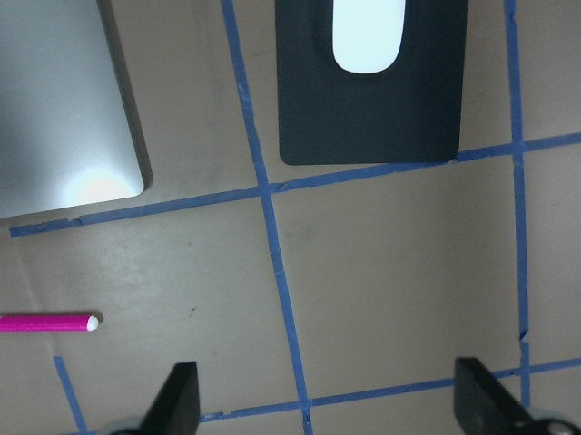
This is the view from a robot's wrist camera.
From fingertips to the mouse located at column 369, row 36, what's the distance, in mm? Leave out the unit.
288
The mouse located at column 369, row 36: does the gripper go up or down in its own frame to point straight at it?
up
